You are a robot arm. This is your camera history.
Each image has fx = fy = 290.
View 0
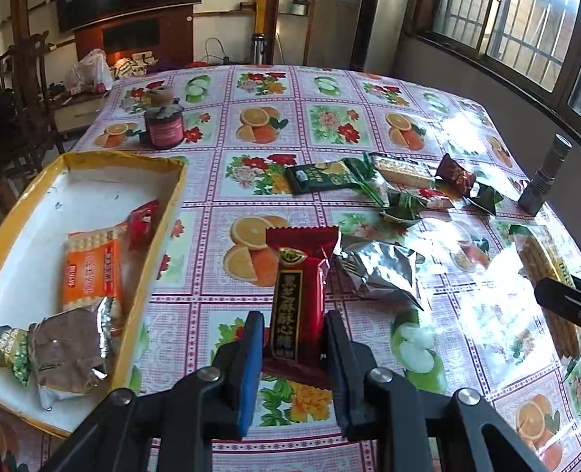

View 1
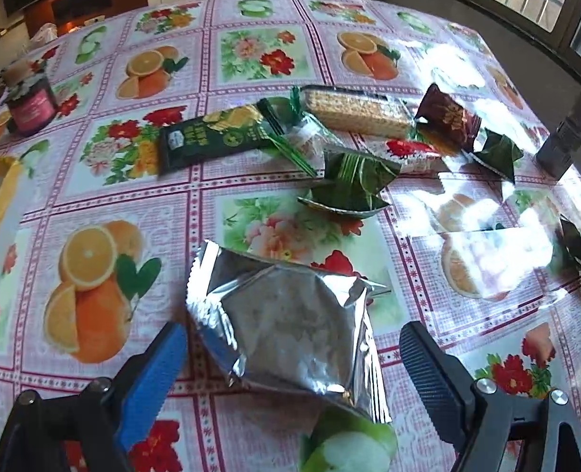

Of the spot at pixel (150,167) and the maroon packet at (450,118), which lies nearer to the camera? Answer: The spot at pixel (150,167)
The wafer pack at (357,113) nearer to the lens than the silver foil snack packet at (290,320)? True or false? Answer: False
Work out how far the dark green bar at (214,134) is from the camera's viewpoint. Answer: Approximately 19.5 centimetres
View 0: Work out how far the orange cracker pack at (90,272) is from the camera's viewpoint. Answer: Approximately 21.2 centimetres
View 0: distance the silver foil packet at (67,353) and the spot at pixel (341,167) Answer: Approximately 35.6 centimetres
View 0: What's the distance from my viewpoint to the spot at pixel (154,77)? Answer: Approximately 50.4 centimetres
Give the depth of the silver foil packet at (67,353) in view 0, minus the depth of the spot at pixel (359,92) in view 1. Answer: -7.8 centimetres
